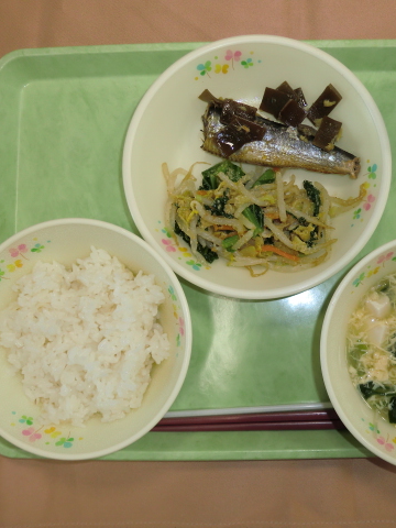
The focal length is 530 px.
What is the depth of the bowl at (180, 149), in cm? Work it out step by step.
Edges: (121, 166), (391, 166)
Actual span ~ 17.2 cm
Span in the image = 391 - 121 = 270 px
Depth = focal length * actual span / span in the image = 530 * 17.2 / 270 = 33.8 cm
